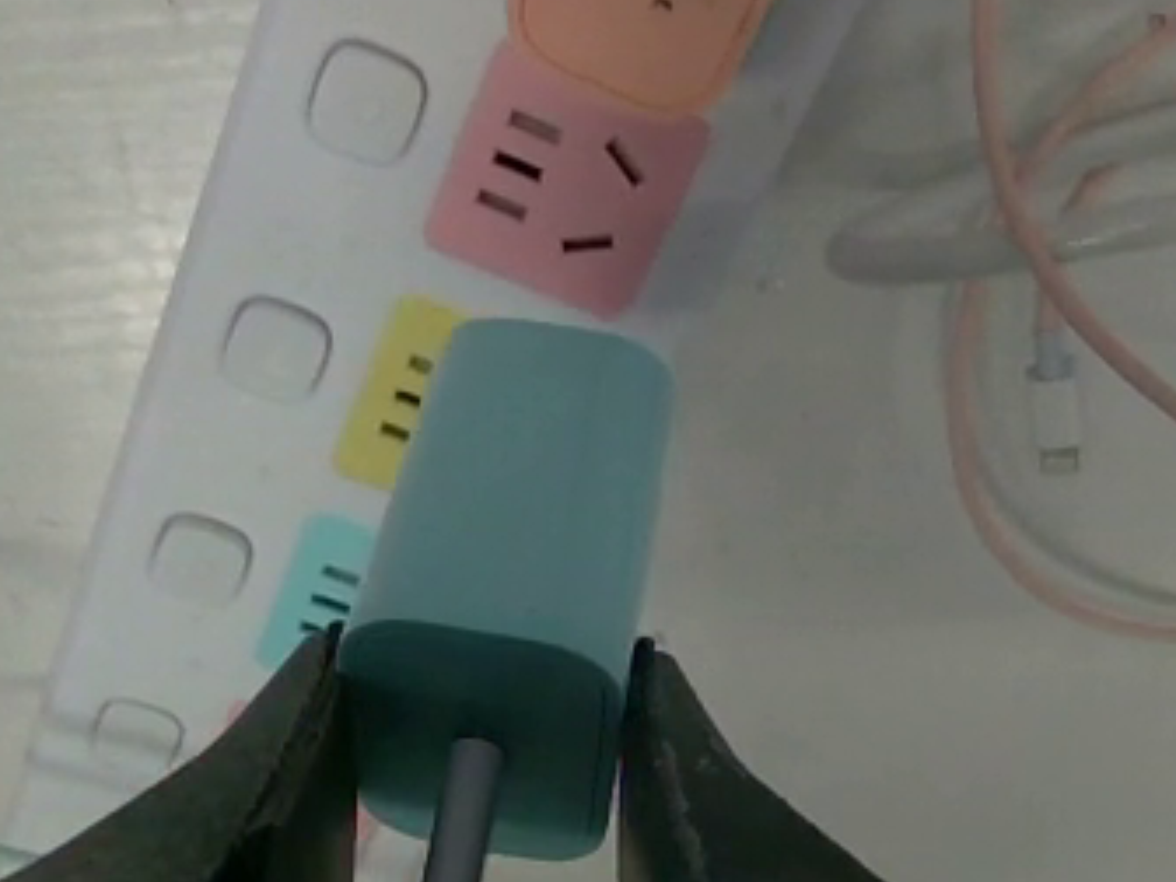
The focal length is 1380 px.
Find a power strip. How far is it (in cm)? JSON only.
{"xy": [358, 204], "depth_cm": 20.5}
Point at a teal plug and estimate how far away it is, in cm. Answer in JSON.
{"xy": [498, 610], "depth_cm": 12.3}
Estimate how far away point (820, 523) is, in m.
0.267
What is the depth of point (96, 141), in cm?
23.0
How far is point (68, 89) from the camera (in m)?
0.226
